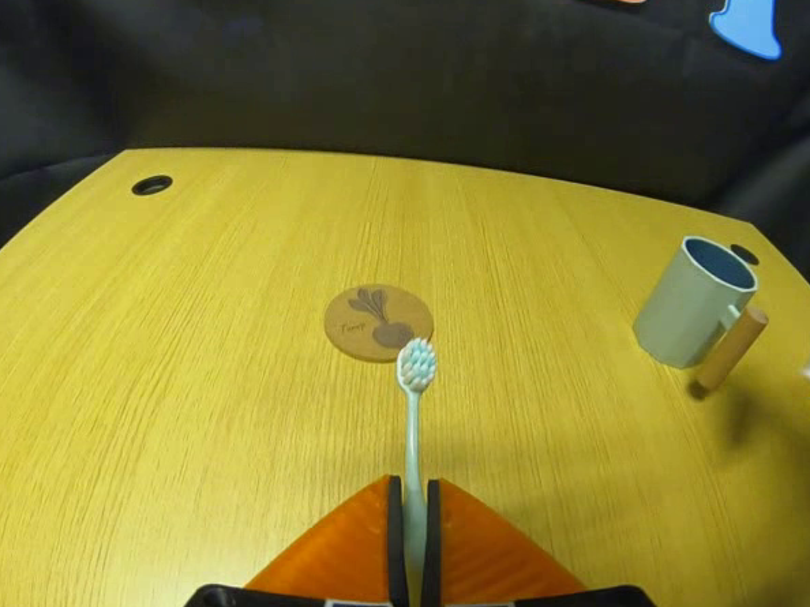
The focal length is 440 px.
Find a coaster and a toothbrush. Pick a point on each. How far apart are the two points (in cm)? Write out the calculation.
Coaster: pixel (375, 317), depth ≈ 32.0 cm
Toothbrush: pixel (417, 364), depth ≈ 16.8 cm
Difference across the image ≈ 3.8 cm
Depth difference = 32.0 - 16.8 = 15.2 cm
Straight-line distance = sqrt(difference across the image^2 + depth difference^2) = sqrt(3.8^2 + 15.2^2) = 15.7 cm
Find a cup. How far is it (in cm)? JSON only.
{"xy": [709, 283], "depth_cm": 26.0}
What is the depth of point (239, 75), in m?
0.451
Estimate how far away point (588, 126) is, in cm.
53.2
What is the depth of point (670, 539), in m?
0.198
